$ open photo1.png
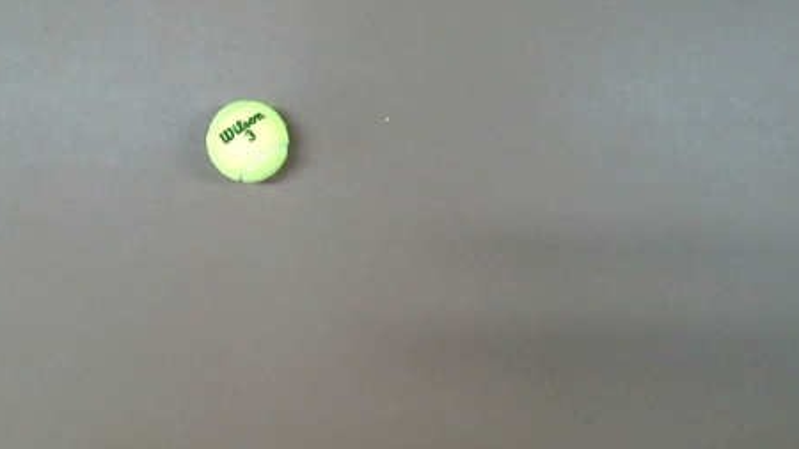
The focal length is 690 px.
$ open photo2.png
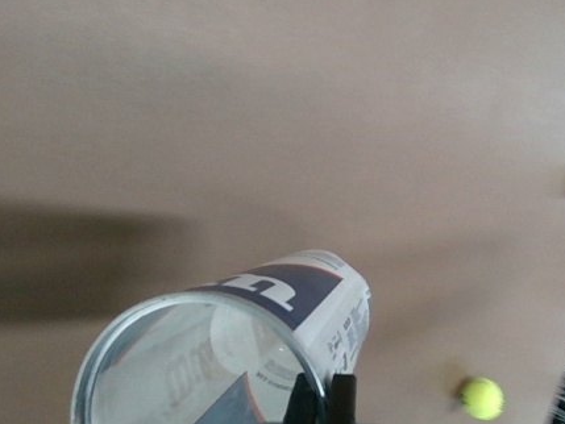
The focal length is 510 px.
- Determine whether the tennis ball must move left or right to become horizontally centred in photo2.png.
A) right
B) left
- B
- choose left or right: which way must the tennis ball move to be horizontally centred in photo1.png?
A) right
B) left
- A
